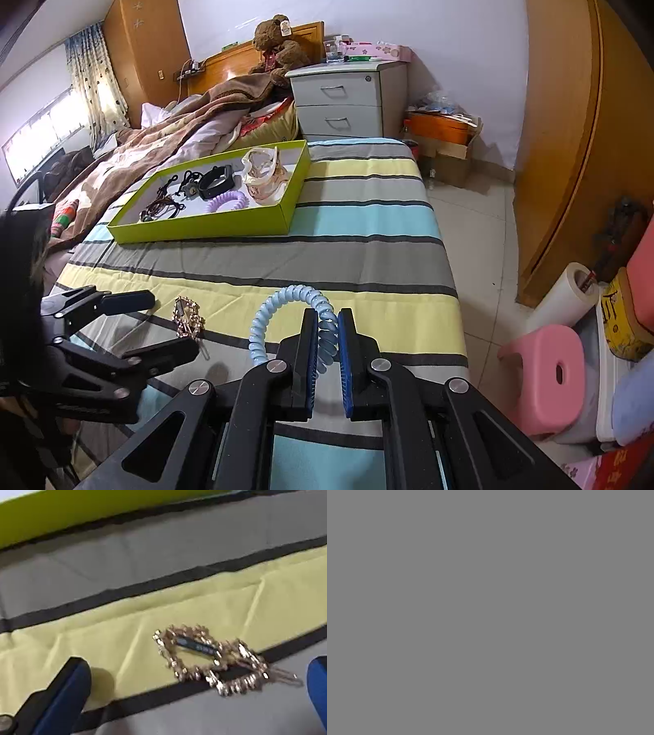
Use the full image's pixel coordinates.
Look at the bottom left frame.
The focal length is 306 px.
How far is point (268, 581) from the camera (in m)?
0.157
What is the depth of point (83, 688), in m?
0.101
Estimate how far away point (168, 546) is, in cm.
16.2
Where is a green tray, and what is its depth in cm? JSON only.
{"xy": [43, 528], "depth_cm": 14.8}
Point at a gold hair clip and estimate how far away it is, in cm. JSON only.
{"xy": [217, 663], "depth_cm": 12.7}
